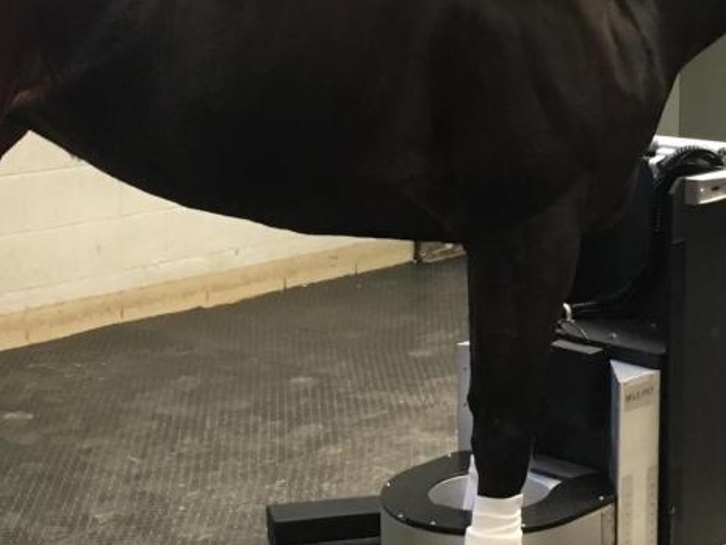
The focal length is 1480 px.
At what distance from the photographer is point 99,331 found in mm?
5158

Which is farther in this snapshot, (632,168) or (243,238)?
(243,238)

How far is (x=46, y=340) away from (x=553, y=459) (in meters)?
2.61

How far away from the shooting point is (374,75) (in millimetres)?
2225

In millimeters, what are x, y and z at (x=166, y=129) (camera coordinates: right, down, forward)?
(-287, -211, 2221)

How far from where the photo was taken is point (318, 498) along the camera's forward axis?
350cm

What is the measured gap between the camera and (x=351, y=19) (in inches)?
86.8

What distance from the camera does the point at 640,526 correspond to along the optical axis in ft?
8.81

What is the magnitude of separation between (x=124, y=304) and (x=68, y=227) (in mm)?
356

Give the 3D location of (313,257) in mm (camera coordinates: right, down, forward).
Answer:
(-189, -58, 5866)

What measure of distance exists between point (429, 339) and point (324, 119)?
273 centimetres

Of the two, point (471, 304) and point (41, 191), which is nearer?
point (471, 304)

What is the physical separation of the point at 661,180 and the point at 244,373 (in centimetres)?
216

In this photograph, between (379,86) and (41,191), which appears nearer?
(379,86)

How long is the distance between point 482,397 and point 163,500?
1.37m

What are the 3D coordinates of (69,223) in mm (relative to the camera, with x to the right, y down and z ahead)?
(-986, -165, 5123)

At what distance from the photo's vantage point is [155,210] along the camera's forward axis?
536cm

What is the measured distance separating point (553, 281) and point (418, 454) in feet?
5.08

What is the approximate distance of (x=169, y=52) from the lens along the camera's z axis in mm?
2175

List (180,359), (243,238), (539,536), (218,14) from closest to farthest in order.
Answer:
(218,14)
(539,536)
(180,359)
(243,238)

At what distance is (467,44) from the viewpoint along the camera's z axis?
2.23 meters

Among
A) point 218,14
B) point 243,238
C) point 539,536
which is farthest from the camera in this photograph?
point 243,238

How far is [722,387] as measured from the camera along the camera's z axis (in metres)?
2.72
